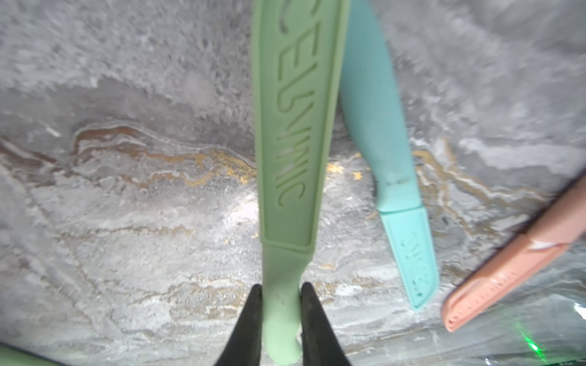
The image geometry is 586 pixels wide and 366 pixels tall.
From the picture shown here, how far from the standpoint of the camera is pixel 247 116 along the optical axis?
8.2cm

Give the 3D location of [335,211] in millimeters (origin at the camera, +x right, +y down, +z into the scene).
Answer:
(26, 15, 104)

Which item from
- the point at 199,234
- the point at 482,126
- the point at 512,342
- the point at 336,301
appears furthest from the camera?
the point at 512,342

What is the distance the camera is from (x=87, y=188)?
0.324ft

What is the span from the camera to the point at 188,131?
8.5 centimetres

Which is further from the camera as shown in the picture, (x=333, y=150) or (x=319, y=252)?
(x=319, y=252)

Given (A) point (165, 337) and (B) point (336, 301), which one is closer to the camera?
(B) point (336, 301)

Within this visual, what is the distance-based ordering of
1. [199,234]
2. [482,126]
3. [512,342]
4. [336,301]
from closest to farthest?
[482,126]
[199,234]
[336,301]
[512,342]

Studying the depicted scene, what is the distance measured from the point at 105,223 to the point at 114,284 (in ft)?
0.166

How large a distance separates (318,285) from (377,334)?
0.252 feet

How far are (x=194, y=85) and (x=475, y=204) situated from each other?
0.451ft

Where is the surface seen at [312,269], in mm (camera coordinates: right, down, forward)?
(17, 52, 125)

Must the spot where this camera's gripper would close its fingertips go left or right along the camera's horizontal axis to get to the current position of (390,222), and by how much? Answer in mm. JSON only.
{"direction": "right", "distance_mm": 50}

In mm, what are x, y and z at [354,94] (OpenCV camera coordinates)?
(24, -27, 71)

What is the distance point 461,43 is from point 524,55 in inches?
0.92

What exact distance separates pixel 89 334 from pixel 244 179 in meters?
0.193

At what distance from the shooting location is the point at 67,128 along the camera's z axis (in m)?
0.085

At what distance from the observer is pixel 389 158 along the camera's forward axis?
0.262 feet

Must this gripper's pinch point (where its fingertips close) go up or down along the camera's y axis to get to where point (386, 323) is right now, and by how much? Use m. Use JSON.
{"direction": "down", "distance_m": 0.050}

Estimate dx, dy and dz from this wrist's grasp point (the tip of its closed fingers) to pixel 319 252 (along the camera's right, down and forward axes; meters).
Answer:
(0.020, -0.011, 0.023)

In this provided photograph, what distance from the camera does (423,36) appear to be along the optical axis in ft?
0.227

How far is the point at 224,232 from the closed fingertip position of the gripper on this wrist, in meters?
0.043

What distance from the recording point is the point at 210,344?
170 mm

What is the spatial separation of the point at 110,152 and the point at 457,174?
0.510 feet

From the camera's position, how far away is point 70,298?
0.463ft

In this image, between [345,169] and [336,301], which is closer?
[345,169]

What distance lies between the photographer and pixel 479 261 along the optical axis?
0.121 metres
